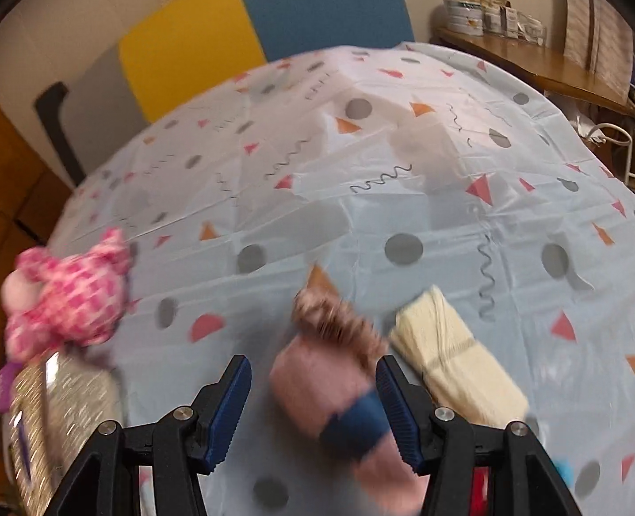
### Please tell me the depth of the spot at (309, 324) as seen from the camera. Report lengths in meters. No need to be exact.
0.16 m

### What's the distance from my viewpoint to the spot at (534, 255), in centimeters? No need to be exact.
17 cm

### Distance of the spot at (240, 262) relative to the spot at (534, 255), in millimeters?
257 mm

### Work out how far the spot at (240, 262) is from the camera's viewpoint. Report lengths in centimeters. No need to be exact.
24 cm

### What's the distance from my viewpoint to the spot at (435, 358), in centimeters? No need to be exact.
14 cm

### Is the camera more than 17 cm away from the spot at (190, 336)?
Yes

